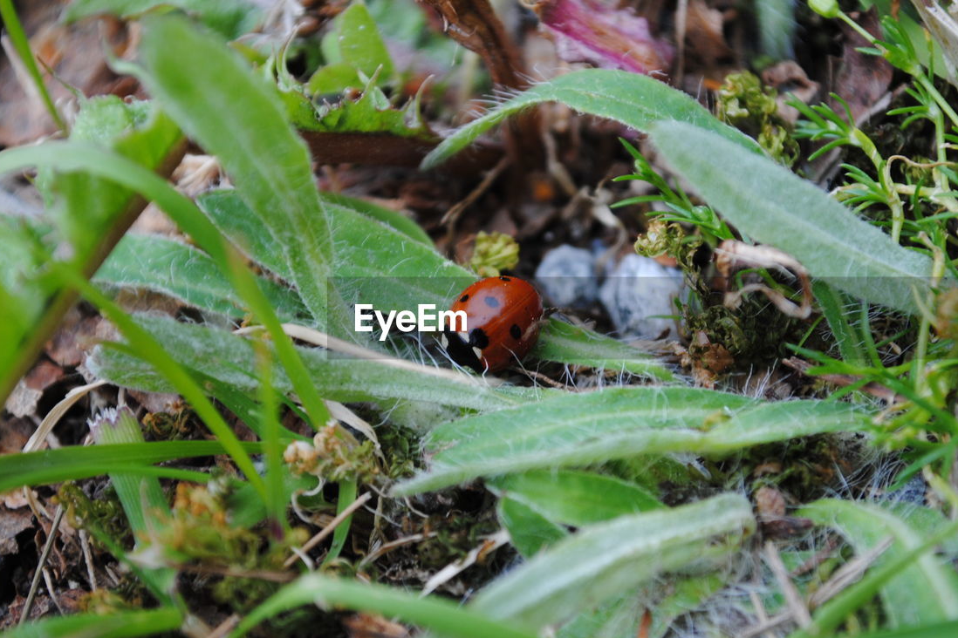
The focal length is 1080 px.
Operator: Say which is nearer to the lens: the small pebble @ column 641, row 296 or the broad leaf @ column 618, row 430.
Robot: broad leaf
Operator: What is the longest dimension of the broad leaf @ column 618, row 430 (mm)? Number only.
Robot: 35
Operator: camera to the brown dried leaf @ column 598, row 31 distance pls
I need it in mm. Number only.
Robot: 105
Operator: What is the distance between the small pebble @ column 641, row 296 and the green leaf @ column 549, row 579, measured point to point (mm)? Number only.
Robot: 39
